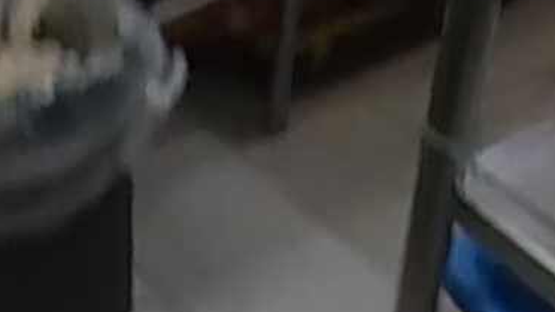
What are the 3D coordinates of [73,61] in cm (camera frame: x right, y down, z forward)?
(-26.4, -12.2, 154.0)

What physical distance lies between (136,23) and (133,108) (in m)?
0.10

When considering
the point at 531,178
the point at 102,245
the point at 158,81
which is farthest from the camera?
the point at 102,245

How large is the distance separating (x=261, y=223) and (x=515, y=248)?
0.91 metres

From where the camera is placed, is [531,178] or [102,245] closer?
[531,178]

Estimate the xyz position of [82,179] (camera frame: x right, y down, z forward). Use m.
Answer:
(-0.240, 0.029, 1.469)

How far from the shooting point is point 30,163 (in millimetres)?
1397

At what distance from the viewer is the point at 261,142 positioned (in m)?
2.13

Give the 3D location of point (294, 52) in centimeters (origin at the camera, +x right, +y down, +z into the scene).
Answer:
(3.0, -18.2, 208.9)

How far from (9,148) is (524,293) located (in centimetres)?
67.9

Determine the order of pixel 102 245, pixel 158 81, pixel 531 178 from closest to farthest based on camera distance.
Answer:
pixel 531 178, pixel 158 81, pixel 102 245

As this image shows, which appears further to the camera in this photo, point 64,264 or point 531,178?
point 64,264

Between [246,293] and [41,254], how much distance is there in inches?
14.42

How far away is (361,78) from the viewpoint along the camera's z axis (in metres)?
2.08

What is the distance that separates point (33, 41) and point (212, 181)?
1.138ft

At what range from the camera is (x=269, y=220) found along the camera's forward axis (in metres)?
1.78

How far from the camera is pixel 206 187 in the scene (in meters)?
1.74

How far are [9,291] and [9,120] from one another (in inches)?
13.85

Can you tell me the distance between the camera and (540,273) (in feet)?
2.87

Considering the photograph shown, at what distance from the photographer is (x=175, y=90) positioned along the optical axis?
1.49 m

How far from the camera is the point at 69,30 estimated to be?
5.069ft

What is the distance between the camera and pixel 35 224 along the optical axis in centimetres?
152.0
